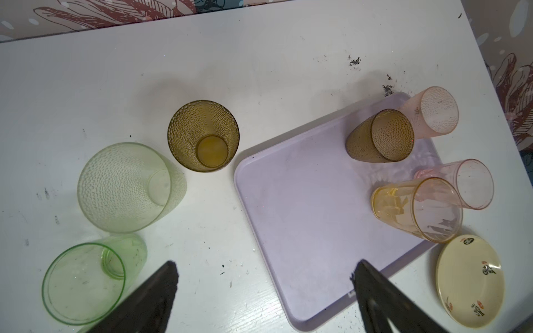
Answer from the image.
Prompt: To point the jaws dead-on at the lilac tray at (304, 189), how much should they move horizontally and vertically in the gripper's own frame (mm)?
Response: Right 69 mm, then down 94 mm

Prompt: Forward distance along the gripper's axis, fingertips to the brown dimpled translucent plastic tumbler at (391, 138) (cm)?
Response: ~22.9 cm

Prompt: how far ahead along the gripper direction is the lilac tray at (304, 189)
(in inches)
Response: ~8.1 in

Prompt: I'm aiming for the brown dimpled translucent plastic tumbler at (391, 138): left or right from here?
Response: Right

